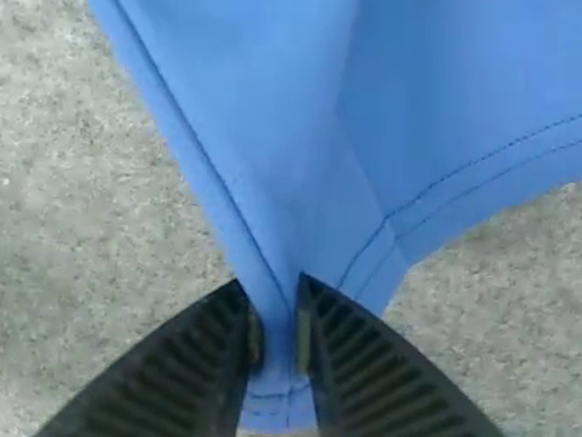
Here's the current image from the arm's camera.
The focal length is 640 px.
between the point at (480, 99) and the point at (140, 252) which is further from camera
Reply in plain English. The point at (140, 252), it's more distant.
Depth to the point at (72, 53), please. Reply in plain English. Approximately 7.9 inches.
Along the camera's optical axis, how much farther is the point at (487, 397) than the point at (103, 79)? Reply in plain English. Around 2.2 inches deeper.
